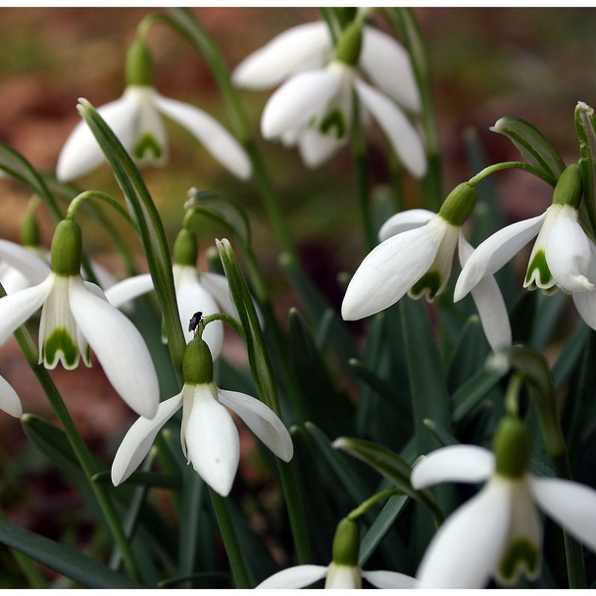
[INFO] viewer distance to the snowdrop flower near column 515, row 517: 160 mm
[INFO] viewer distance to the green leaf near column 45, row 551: 211 mm
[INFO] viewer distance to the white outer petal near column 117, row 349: 177 mm
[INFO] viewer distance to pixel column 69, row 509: 326 mm
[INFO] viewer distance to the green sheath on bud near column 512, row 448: 157 mm
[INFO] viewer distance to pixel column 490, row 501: 158 mm
